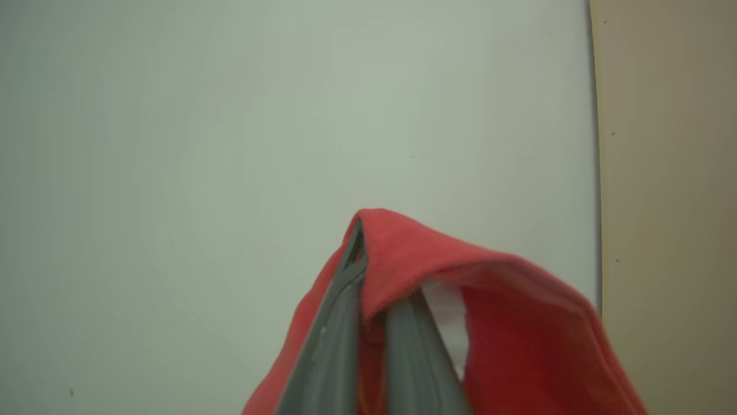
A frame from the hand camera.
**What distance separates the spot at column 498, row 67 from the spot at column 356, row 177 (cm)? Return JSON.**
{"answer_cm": 34.6}

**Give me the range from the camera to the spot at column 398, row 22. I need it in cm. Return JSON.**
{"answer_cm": 48.9}

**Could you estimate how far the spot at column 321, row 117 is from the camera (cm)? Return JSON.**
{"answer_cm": 46.8}

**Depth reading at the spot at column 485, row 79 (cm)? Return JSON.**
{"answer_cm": 51.4}

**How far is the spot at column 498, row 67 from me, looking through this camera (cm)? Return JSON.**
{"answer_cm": 51.6}

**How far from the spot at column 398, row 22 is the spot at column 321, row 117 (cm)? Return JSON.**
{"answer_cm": 22.7}

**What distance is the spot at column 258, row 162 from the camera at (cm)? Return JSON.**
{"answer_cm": 47.3}

